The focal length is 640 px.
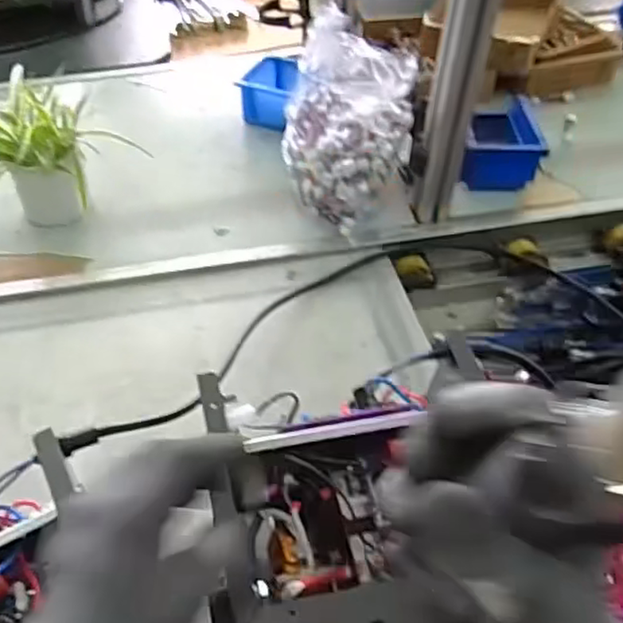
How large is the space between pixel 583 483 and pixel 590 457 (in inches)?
0.46

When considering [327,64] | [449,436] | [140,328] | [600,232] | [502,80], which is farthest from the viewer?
[502,80]

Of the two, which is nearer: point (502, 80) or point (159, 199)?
point (159, 199)

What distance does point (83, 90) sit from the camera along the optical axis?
100.8 centimetres

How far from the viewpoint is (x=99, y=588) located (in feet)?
0.95

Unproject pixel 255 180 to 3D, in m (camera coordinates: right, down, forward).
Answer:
(-0.078, -0.183, 0.880)

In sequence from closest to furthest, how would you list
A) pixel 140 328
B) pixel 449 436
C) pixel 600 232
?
1. pixel 449 436
2. pixel 140 328
3. pixel 600 232

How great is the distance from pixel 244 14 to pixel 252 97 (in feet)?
1.82

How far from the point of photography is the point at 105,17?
124.9cm

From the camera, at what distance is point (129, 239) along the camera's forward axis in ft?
2.67

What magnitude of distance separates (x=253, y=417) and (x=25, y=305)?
0.39 m

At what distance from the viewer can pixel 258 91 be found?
3.127 ft

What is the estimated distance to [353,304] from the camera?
30.20 inches

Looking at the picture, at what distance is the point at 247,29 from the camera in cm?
137.5

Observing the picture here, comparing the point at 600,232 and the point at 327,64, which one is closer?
the point at 327,64

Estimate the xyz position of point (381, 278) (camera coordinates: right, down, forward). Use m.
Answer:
(0.084, -0.042, 0.788)

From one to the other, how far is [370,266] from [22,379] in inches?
16.69

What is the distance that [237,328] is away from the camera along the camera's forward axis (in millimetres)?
718

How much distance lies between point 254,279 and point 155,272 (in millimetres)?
123

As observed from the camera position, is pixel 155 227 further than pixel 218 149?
No

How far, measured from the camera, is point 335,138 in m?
0.76

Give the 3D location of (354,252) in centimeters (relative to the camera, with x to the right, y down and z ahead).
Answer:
(5.2, -7.4, 79.9)

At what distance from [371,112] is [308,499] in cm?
49.1
